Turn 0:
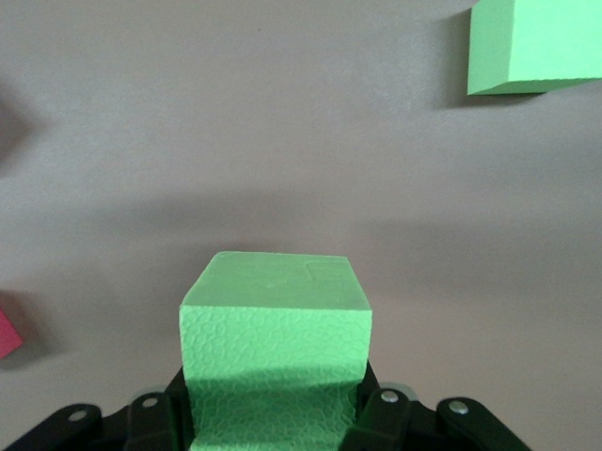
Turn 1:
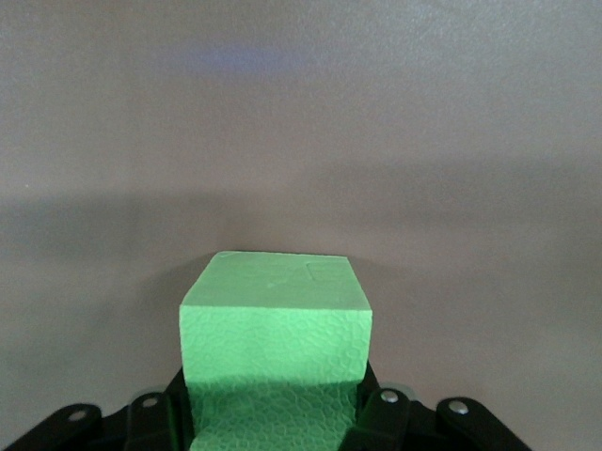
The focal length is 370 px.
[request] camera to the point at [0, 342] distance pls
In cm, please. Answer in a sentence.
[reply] Seen from the camera, the point at [0, 342] lies at a depth of 18.0 cm.
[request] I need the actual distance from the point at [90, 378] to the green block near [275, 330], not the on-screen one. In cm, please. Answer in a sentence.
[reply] distance from the point at [90, 378] to the green block near [275, 330] is roughly 13.2 cm
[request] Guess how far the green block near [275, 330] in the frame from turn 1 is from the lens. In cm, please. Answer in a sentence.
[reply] The camera sees the green block near [275, 330] in the frame from turn 1 at a depth of 11.8 cm.
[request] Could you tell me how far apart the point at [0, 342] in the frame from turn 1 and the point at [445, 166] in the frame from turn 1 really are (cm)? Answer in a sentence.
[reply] The distance from the point at [0, 342] in the frame from turn 1 to the point at [445, 166] in the frame from turn 1 is 23.2 cm.
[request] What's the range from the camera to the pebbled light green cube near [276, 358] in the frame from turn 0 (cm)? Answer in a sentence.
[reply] The pebbled light green cube near [276, 358] in the frame from turn 0 is at a depth of 11.6 cm.
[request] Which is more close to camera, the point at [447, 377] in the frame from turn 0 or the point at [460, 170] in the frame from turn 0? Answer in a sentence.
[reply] Checking the point at [447, 377] in the frame from turn 0 against the point at [460, 170] in the frame from turn 0, the one with less depth is the point at [460, 170] in the frame from turn 0.
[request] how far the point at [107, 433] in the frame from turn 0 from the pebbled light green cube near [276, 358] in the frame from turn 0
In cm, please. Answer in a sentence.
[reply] A string stretched from the point at [107, 433] in the frame from turn 0 to the pebbled light green cube near [276, 358] in the frame from turn 0 would measure 5.2 cm.
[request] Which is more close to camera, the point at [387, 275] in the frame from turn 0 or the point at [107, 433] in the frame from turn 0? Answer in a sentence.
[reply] Between the point at [387, 275] in the frame from turn 0 and the point at [107, 433] in the frame from turn 0, the one closer to the camera is the point at [107, 433] in the frame from turn 0.
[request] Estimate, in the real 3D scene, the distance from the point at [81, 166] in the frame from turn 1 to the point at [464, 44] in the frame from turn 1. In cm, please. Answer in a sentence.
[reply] Between the point at [81, 166] in the frame from turn 1 and the point at [464, 44] in the frame from turn 1, the distance is 16.9 cm.
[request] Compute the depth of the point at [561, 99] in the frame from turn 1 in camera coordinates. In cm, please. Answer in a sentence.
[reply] Along the camera's viewing axis, the point at [561, 99] in the frame from turn 1 is 15.6 cm out.
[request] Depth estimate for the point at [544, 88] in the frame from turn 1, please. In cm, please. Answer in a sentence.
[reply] The photo places the point at [544, 88] in the frame from turn 1 at a depth of 15.4 cm.
